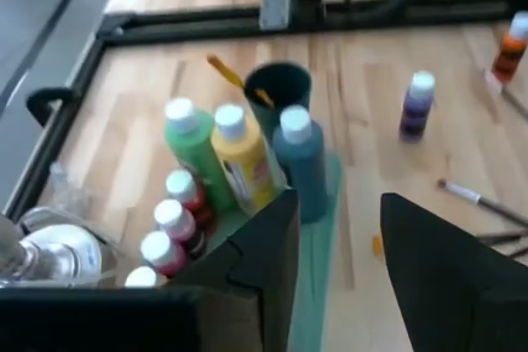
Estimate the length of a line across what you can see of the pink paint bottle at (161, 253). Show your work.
Actual size ≈ 2.6 cm
Endpoints: (151, 264), (173, 242)
Apparent size = √((173 − 151)² + (264 − 242)²) = 31 px
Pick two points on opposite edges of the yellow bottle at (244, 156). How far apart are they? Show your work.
Actual size ≈ 4.6 cm
Endpoints: (222, 166), (266, 148)
Apparent size = √((266 − 222)² + (166 − 148)²) = 48 px
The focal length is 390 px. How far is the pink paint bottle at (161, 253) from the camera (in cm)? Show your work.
Depth = focal length × actual size / apparent size = 390 × 2.6 / 31 = 32.7 cm
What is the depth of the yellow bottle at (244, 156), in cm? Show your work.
Depth = focal length × actual size / apparent size = 390 × 4.6 / 48 = 37.4 cm
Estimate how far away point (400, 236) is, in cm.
8.9
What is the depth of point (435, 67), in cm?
61.7
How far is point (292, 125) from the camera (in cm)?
34.7
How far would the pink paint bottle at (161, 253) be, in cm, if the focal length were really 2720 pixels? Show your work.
Depth = focal length × actual size / apparent size = 2720 × 2.6 / 31 = 228.1 cm
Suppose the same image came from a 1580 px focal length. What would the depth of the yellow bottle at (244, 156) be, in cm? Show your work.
Depth = focal length × actual size / apparent size = 1580 × 4.6 / 48 = 151.4 cm
